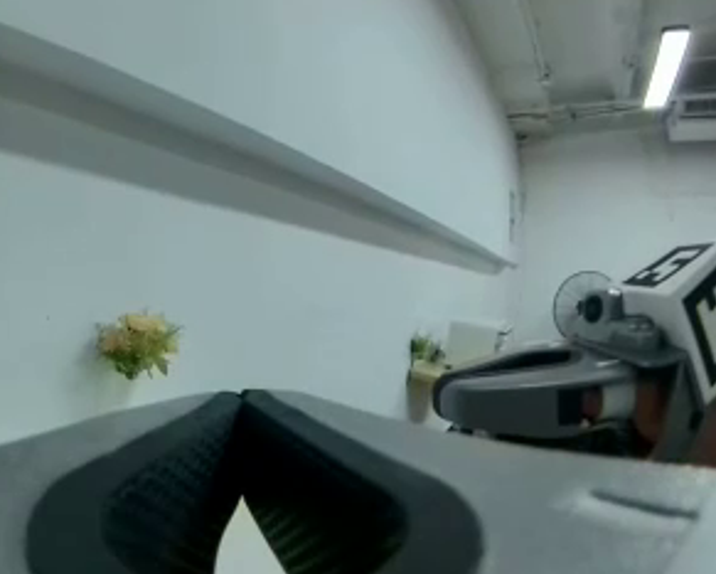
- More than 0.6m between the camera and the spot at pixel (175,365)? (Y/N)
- Y.
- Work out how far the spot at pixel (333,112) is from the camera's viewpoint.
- 1.00m.
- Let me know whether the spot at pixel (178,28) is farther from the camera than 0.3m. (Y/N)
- Y.
